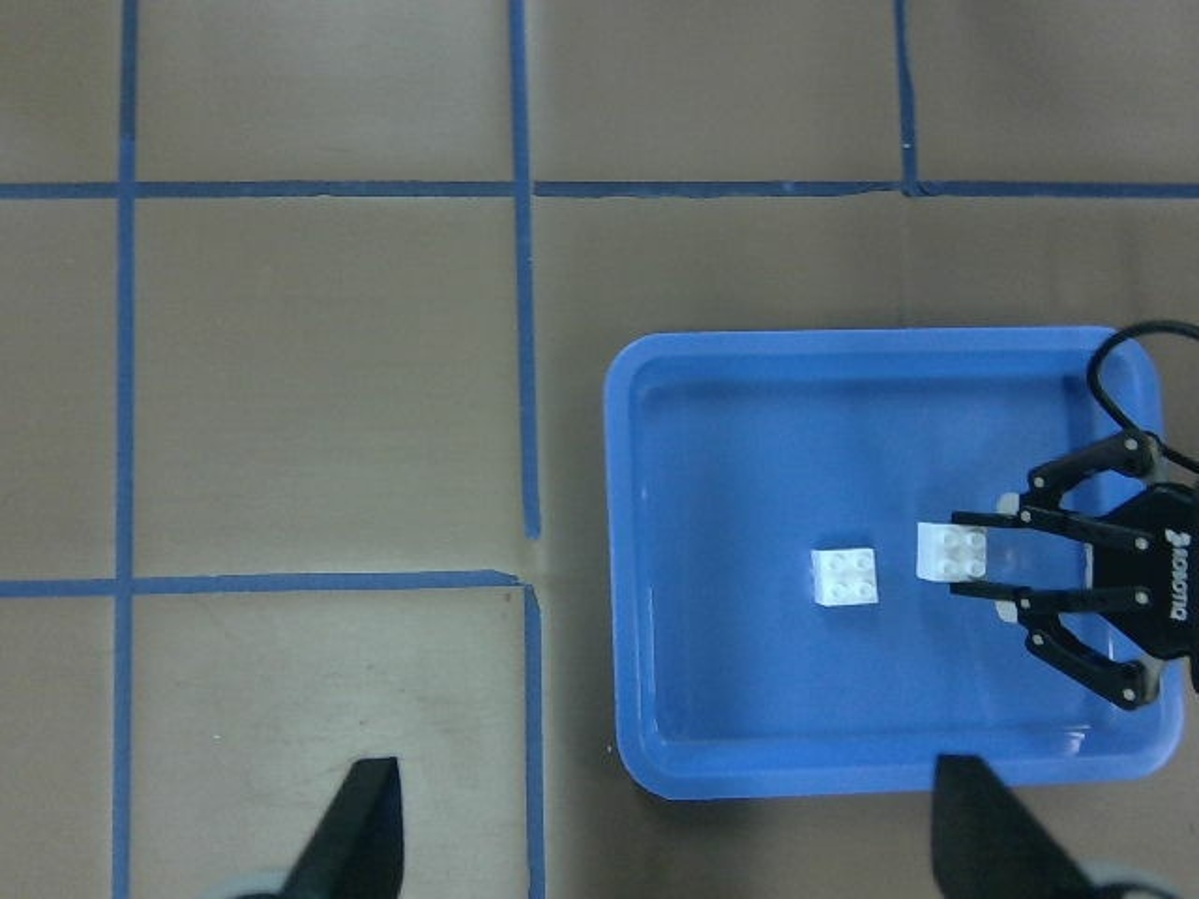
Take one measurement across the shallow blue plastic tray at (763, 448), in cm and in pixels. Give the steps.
True span ≈ 26.5 cm
Edge pixels: (885, 331), (902, 788)
Span in pixels = √((902 - 885)² + (788 - 331)²) = 457 px
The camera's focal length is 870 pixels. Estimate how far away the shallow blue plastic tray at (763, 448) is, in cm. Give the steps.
Depth = focal length · true span / span in pixels = 870 · 26.5 / 457 = 50.4 cm
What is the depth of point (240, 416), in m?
0.522
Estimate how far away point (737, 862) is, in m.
0.519
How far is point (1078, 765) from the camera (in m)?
0.504
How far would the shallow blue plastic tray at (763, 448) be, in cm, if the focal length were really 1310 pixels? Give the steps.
Depth = focal length · true span / span in pixels = 1310 · 26.5 / 457 = 76.0 cm
